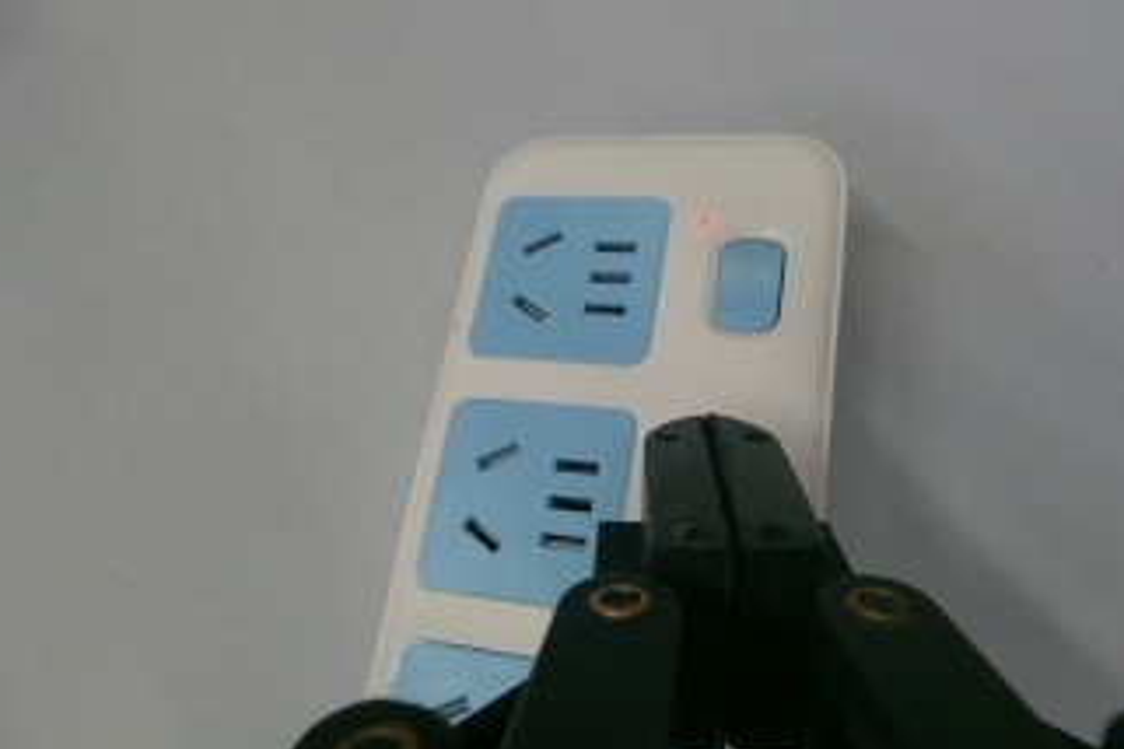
| lens-to-power strip distance (meters) | 0.134 |
| width of the small blue switch in scene (meters) | 0.011 |
| the small blue switch camera depth (meters) | 0.133 |
